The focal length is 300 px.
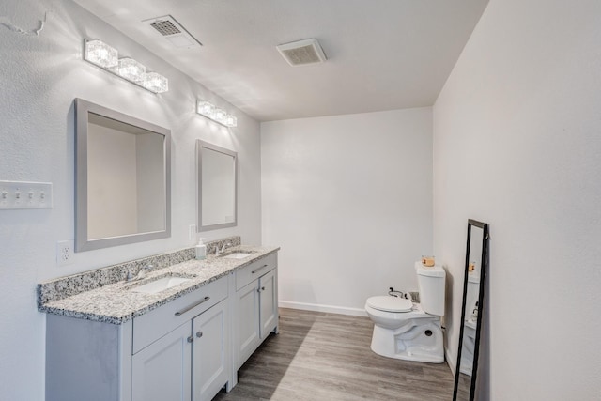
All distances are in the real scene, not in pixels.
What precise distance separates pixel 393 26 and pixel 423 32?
0.71 feet

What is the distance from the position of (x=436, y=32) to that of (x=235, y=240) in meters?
2.47

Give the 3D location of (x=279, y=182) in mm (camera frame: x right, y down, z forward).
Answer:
(-272, -230, 3822)

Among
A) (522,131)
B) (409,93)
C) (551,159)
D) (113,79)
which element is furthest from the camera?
(409,93)

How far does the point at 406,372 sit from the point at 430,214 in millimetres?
1632

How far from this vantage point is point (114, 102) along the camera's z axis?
5.87ft

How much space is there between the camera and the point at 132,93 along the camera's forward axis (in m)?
1.92

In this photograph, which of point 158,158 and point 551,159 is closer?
point 551,159

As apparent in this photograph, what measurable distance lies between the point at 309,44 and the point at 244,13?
18.3 inches

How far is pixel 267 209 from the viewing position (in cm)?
387

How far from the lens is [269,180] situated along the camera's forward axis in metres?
3.86

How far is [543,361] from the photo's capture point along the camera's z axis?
1.06 m

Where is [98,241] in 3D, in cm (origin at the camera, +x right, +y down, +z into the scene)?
(-113, 23, 166)

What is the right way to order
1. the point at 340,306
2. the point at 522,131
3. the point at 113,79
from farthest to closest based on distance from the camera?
the point at 340,306
the point at 113,79
the point at 522,131

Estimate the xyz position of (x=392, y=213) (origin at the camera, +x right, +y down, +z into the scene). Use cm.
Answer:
(105, 15, 341)

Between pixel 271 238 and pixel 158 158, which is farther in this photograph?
pixel 271 238

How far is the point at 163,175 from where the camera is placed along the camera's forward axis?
2.20 m

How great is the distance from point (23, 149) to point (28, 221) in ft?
1.06

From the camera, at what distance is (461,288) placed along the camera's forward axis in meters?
2.13

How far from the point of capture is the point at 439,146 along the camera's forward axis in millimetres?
2918

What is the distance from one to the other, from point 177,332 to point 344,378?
4.50 ft

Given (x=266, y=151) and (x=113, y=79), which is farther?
(x=266, y=151)

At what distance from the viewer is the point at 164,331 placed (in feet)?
4.90
